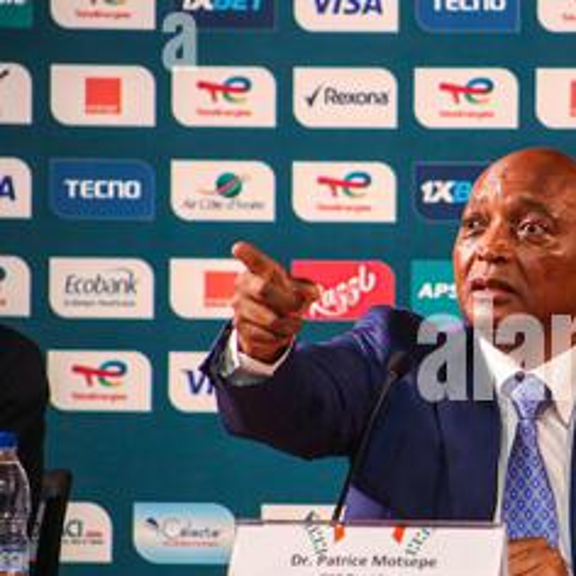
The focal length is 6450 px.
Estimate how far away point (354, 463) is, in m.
7.485
